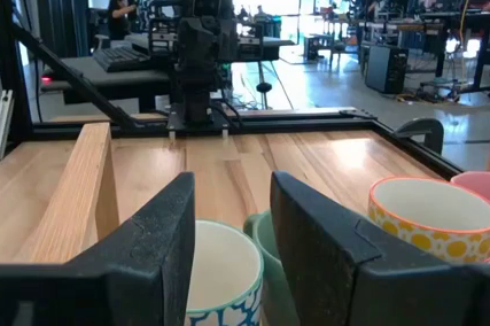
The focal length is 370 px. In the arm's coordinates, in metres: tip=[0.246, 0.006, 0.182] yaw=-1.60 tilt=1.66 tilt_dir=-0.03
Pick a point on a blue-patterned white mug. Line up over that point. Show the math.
Blue-patterned white mug: at (222, 269)
Where the gripper would land: below the picture
Gap right in the picture ~ 0.000 m
Gap up in the picture ~ 0.082 m
Picture right, in the arm's axes = (cos(yaw), sin(yaw)) = (cos(-1.60), sin(-1.60)) = (-0.029, -1.000)
Picture up, in the arm's axes = (-sin(yaw), cos(yaw)) = (1.000, -0.029)
Move = gap right * picture right + gap up * picture up = 0.000 * (-0.029, -1.000) + 0.082 * (1.000, -0.029) = (0.082, -0.002) m
New position = tip + move = (0.246, 0.006) + (0.082, -0.002) = (0.328, 0.004) m
Distance to move = sqrt(0.082**2 + (-0.002)**2) = 0.082 m
Lined up before the move (within 0.02 m)? 0.082 >= 0.02, so no
